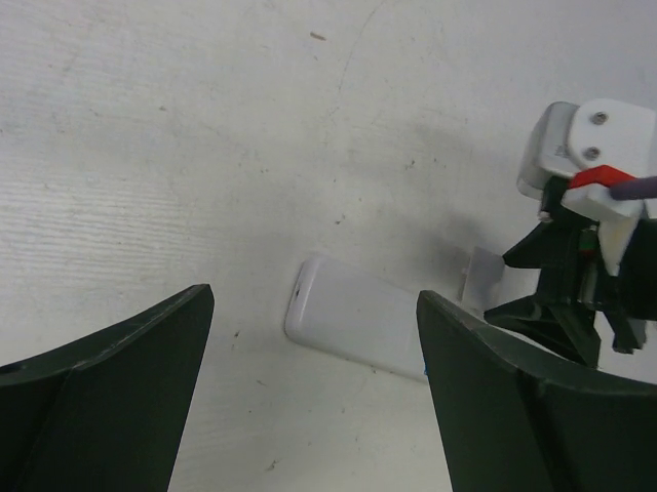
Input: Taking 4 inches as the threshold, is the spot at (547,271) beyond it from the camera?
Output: Yes.
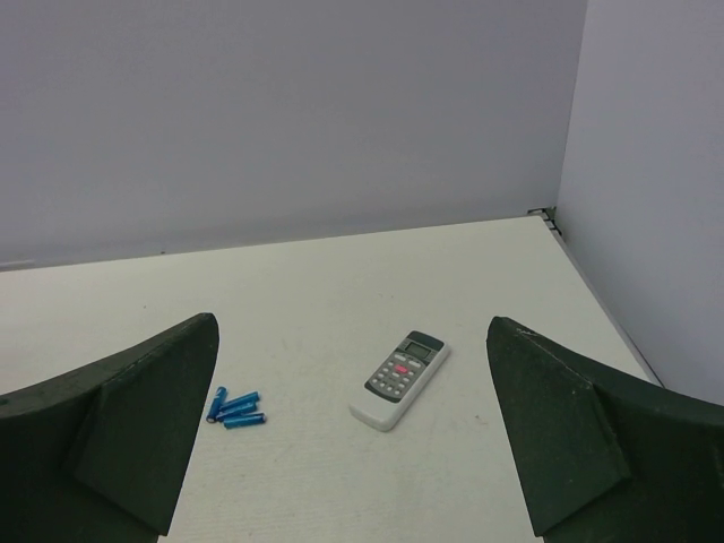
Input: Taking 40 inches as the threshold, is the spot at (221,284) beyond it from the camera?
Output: No.
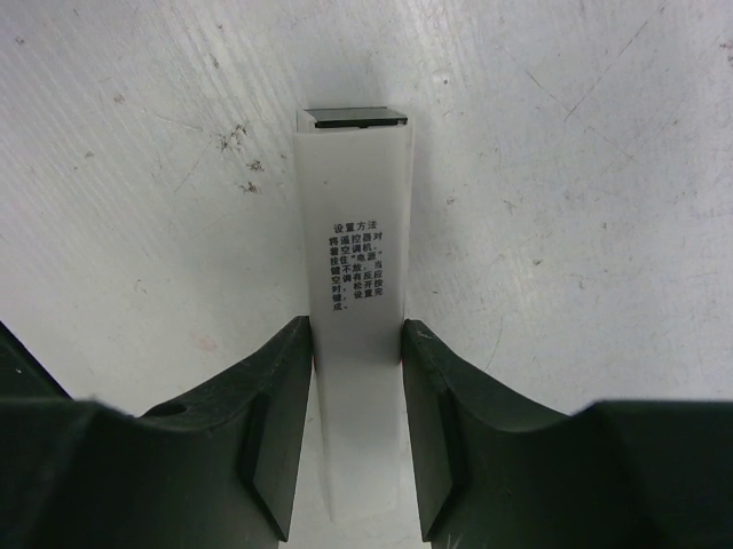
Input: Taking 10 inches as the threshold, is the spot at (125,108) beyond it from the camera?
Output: No.
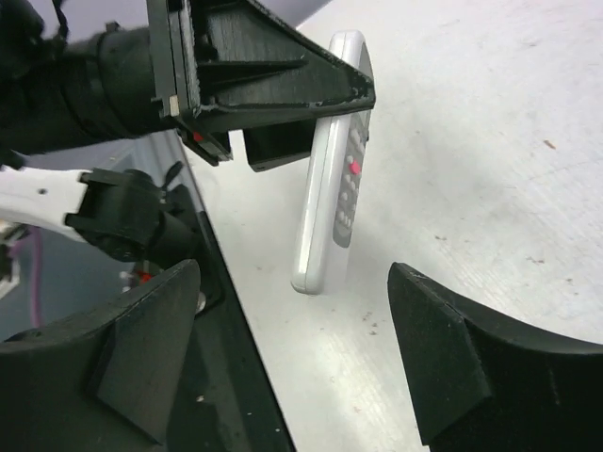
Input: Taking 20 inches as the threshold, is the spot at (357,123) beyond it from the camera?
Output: No.
